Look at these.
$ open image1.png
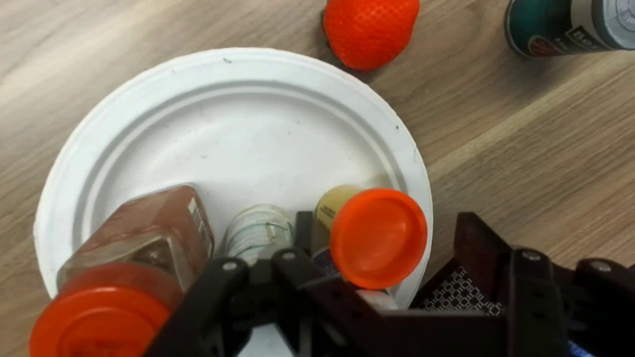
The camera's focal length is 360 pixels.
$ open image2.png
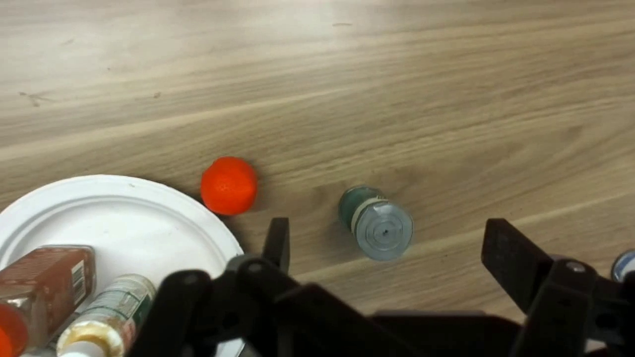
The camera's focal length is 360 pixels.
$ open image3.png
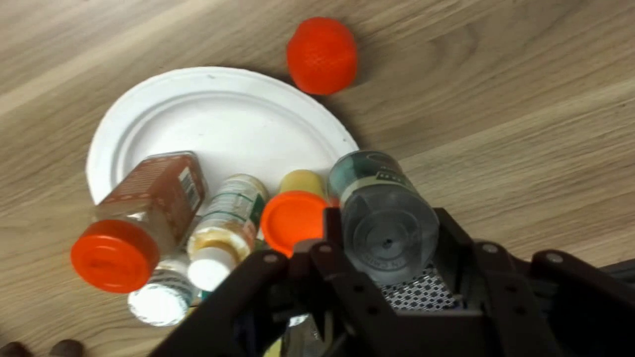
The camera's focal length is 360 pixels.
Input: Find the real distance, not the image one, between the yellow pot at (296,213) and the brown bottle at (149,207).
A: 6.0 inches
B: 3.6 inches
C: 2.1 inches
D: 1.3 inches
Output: B: 3.6 inches
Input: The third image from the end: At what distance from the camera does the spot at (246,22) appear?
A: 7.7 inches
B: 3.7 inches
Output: A: 7.7 inches
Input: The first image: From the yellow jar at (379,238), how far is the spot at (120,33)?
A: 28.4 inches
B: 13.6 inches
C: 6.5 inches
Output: C: 6.5 inches
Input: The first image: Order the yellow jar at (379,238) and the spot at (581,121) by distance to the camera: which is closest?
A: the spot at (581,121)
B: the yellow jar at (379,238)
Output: B: the yellow jar at (379,238)
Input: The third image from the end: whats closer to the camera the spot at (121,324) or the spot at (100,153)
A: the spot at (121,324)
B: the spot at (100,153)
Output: A: the spot at (121,324)
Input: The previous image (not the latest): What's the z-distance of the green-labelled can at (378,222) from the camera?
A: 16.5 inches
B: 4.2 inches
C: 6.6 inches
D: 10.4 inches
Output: D: 10.4 inches
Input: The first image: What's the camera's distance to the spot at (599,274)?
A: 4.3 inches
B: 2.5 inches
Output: A: 4.3 inches
